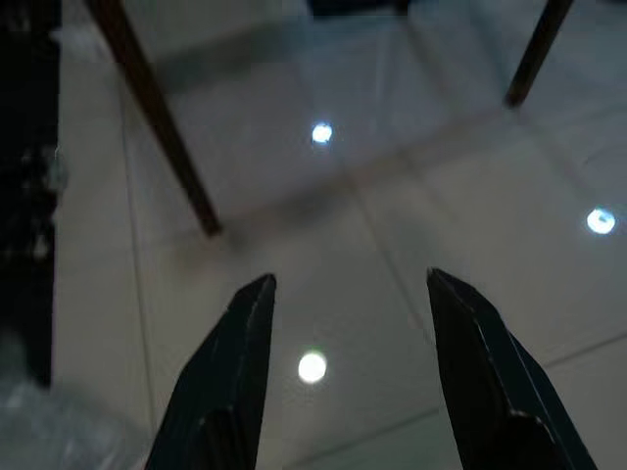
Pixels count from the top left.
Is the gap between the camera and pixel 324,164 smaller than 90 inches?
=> Yes
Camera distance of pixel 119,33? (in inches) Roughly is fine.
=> 20 inches
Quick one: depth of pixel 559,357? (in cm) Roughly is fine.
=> 75 centimeters
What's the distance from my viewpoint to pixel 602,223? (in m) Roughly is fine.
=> 0.88 meters
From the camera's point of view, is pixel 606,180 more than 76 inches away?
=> No
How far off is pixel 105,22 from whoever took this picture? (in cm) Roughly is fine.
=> 51 centimeters
